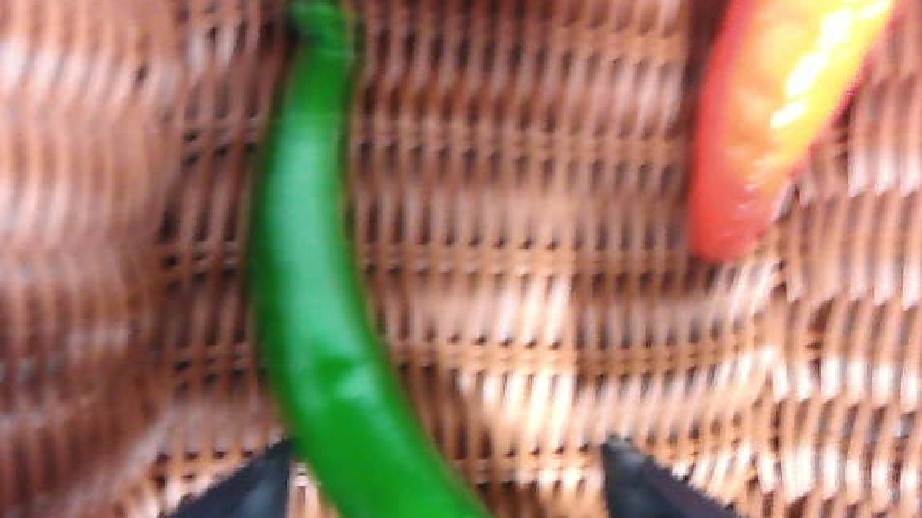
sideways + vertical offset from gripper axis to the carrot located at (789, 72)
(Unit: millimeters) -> right 61; up 66
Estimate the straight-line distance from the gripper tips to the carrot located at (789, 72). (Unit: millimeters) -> 93
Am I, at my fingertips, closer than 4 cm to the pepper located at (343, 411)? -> Yep
